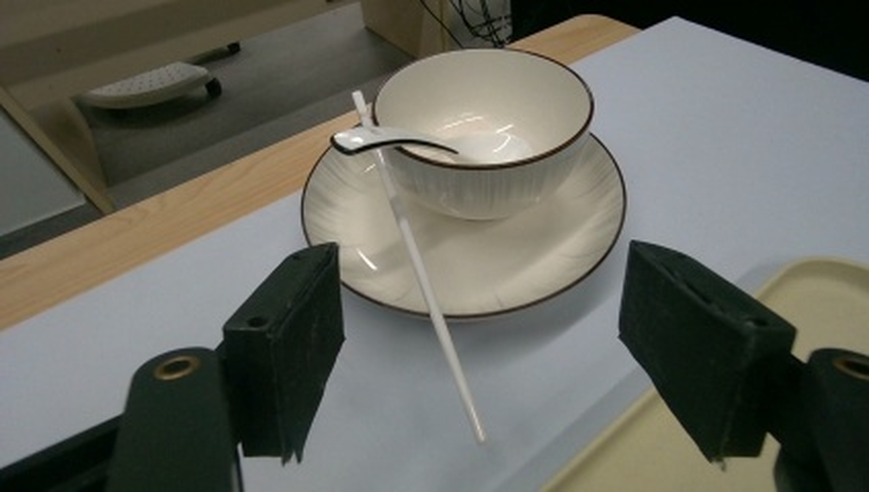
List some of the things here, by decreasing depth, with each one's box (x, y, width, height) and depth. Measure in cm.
white spoon: [332, 125, 201, 39]; 26.7 cm
white bowl: [373, 49, 221, 170]; 26.3 cm
white plate: [301, 137, 324, 181]; 24.0 cm
beige tray: [543, 258, 326, 234]; 17.9 cm

